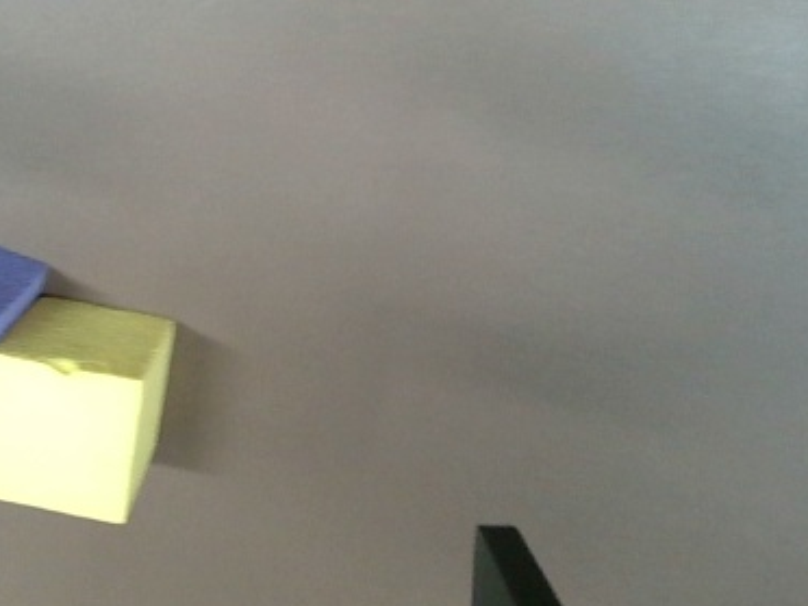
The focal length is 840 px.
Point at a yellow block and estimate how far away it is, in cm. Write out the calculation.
Position in the image: (79, 372)
Edges: (51, 509), (88, 306)
Span in pixels = √((88 − 51)² + (509 − 306)²) = 206 px
Real span ≈ 8.2 cm
Depth = focal length × real span ÷ span in pixels = 840 × 8.2 ÷ 206 = 33.4 cm
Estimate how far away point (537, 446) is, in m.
0.370
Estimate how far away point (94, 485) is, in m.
0.322
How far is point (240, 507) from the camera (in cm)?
39.0
